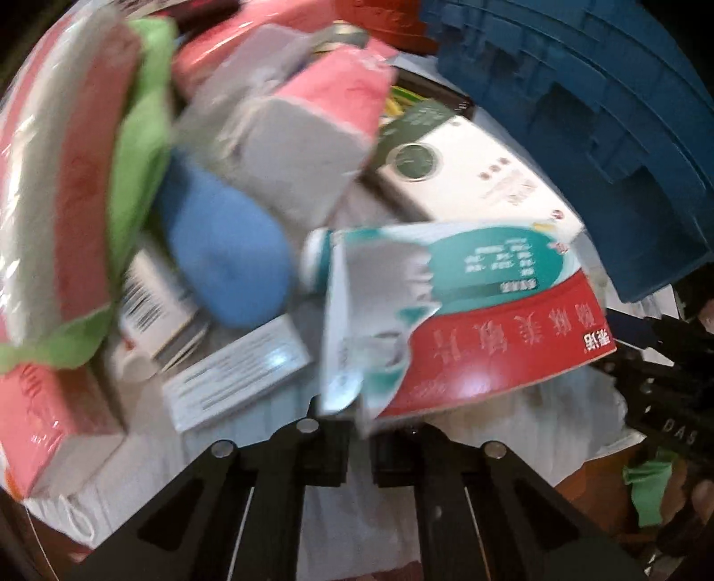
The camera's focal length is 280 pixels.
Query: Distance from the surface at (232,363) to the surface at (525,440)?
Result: 0.156 meters
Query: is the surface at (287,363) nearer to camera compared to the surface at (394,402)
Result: no
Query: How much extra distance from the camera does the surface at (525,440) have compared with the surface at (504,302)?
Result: 0.026 meters
